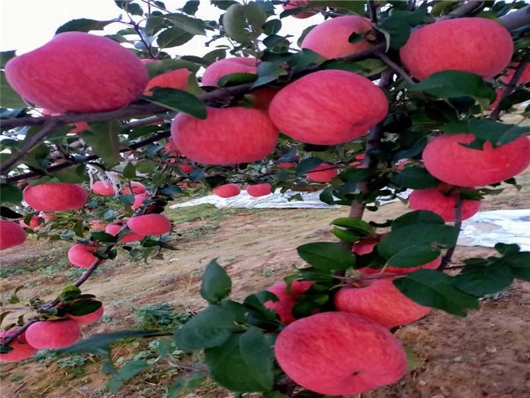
[request] Which sits in front relative to the camera, the apple located at <78, 74> or pixel <196, 127>?
A: pixel <196, 127>
B: the apple located at <78, 74>
[reply] B
[request] How far is the apple located at <78, 74> to the green leaf located at <455, 85>?
A: 36.9 inches
B: 10.0 inches
C: 5.2 inches
D: 19.2 inches
[reply] B
[request] how far apart pixel <196, 127> and pixel <362, 341>
A: 7.9 inches
B: 4.9 inches
C: 3.0 inches
[reply] A
[request] From this vantage point, how far off is the green leaf located at <455, 85>?
A: 111.0 inches
B: 25.8 inches
C: 53.5 inches
D: 12.4 inches
[reply] D
[request] Find the distance between pixel <458, 34> and the camera.
A: 26.5 inches
B: 14.1 inches
C: 7.5 inches
[reply] B
[request] Compute the depth of pixel <362, 341> in camera coordinates.
A: 6.1 inches
B: 12.9 inches
C: 2.9 inches
D: 27.1 inches
[reply] B
[request] Could you check if pixel <450, 41> is closer to the camera than 30 inches?
A: No
B: Yes
[reply] B
